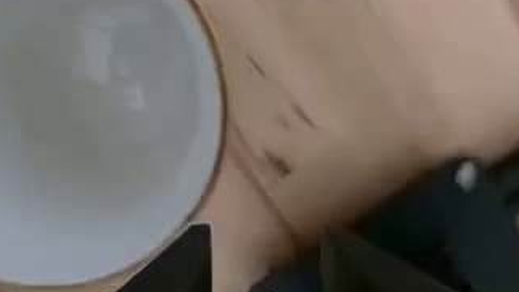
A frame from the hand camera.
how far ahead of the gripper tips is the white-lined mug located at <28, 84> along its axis Still 13.7 cm.
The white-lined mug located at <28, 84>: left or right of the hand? Left, as far as I can tell.
